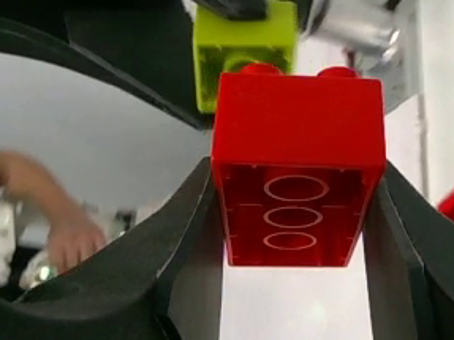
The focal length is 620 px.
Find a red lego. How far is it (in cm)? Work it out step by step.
Location: (299, 139)
Edges: (212, 163), (382, 167)
Size in pixels = sqrt((382 - 212)**2 + (167 - 163)**2) = 170 px
Actual size ~ 3.0 cm
Distance = focal length * actual size / size in pixels = 620 * 3.0 / 170 = 10.9 cm
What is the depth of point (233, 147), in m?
0.112
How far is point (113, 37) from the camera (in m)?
0.244
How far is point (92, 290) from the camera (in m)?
0.073
